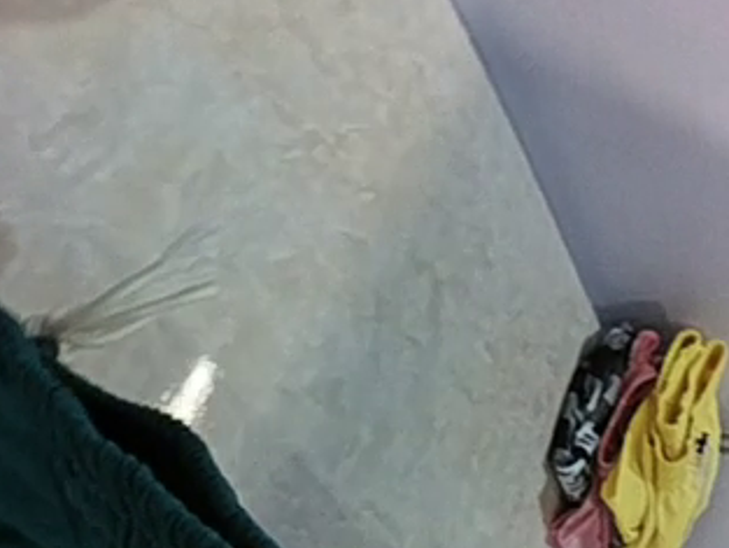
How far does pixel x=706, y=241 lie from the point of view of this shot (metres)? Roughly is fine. 0.77 m
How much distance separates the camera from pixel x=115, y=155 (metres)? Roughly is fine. 0.38 m
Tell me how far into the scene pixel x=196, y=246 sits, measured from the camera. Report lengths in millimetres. 426 mm
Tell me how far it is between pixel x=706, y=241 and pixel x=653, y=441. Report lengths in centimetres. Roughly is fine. 22 cm
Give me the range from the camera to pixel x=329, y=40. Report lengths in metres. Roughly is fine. 0.52 m
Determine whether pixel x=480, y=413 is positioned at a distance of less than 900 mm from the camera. yes
